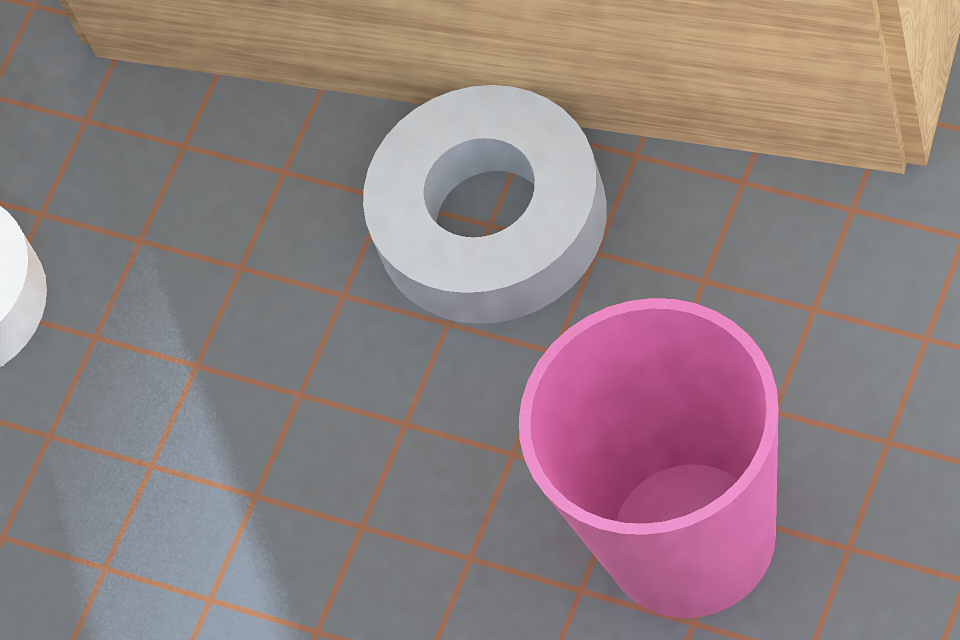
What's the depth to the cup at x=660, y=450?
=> 104.3 centimetres.
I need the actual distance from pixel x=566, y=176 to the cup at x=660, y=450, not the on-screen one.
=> 8.8 centimetres.
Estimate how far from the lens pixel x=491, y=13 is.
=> 106.4 centimetres.
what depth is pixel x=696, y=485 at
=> 104.6 centimetres.
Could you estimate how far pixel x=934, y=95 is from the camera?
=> 107.8 centimetres.
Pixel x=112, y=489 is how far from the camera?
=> 108.4 centimetres.
